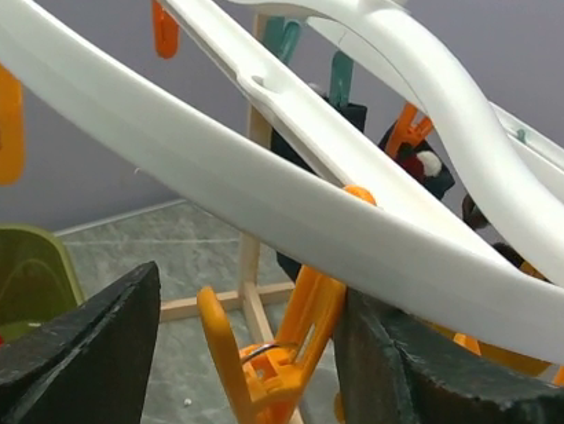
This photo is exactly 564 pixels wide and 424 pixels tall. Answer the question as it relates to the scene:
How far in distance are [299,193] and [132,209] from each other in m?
0.817

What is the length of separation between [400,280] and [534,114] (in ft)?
1.374

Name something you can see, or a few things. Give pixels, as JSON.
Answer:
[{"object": "white oval hanger", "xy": [226, 176]}]

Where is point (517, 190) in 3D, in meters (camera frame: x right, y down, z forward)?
(0.069, -0.006, 0.160)

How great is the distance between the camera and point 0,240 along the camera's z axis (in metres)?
0.557

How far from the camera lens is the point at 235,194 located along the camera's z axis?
107 millimetres

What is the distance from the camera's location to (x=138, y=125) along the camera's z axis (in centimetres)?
10.8

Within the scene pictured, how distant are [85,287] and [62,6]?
1.185 feet

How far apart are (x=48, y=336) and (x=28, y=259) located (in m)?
0.537

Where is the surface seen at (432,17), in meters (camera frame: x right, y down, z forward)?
(0.148, -0.192, 0.535)

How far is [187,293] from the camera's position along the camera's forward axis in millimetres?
727

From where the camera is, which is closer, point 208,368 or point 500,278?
point 500,278

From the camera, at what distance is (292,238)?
10.8 cm

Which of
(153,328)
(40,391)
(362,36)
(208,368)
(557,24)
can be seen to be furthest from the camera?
(208,368)

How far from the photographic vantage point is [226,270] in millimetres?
765

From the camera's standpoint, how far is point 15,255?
57.1cm

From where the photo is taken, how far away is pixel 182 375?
63.3cm

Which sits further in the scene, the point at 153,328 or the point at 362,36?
the point at 362,36
